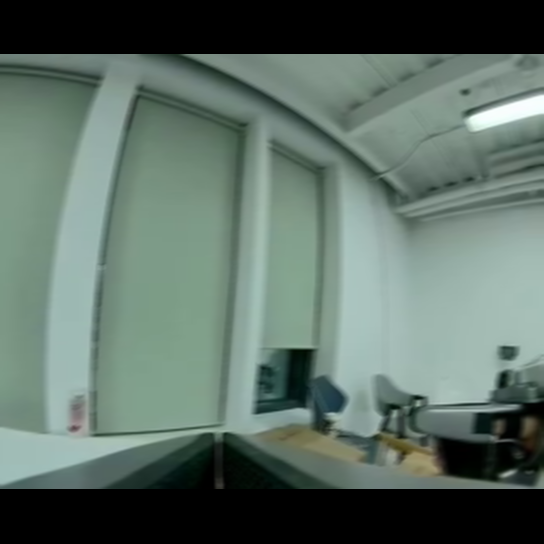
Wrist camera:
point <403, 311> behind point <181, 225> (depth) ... 1.3 m
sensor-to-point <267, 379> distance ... 1.9 m
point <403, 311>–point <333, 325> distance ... 1.3 m
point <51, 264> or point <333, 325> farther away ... point <333, 325>
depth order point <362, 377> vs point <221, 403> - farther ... point <362, 377>
